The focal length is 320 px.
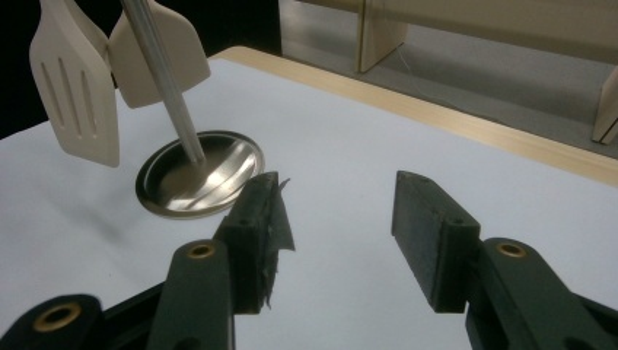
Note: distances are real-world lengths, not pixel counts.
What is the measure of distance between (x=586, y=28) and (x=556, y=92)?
1.895 ft

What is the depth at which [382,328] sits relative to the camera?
0.788 feet

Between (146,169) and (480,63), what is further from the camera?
(480,63)

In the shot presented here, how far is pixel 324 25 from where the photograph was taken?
2.402 metres

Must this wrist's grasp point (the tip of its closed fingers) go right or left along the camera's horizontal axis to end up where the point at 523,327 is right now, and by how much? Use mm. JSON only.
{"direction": "right", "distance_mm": 25}

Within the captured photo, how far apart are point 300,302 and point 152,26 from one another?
10.00 inches

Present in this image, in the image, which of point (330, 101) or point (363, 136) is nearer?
point (363, 136)

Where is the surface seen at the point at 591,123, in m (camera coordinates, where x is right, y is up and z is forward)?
(1.318, 0.242, 1.467)

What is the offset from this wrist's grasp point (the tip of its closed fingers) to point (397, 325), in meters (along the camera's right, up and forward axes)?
(0.059, -0.109, 0.129)

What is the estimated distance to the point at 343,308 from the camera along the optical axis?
0.253 m

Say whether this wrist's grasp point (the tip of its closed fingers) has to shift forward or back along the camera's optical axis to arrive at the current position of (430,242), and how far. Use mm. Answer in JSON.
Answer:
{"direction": "back", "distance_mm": 36}

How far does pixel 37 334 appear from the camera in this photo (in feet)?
0.163

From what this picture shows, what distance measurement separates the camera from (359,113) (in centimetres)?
44.5

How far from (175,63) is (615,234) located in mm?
449

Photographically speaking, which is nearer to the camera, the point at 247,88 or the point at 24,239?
the point at 24,239

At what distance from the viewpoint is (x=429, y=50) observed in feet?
6.771

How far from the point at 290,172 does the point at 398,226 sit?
273mm

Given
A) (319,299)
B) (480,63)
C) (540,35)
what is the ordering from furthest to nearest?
1. (480,63)
2. (540,35)
3. (319,299)

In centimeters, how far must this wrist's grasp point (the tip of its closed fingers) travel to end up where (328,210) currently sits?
21.5

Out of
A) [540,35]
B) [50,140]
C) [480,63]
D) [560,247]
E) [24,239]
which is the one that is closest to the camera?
[560,247]

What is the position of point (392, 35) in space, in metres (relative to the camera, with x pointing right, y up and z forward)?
(0.524, 0.866, 1.959)

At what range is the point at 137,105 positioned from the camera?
1.056ft

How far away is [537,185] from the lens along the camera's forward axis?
337 millimetres

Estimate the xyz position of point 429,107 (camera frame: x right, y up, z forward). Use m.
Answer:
(0.181, 0.102, 0.474)

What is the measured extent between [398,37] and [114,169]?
2.044 m

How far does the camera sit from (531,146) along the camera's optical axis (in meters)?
0.408

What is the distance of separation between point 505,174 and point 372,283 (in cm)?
20.7
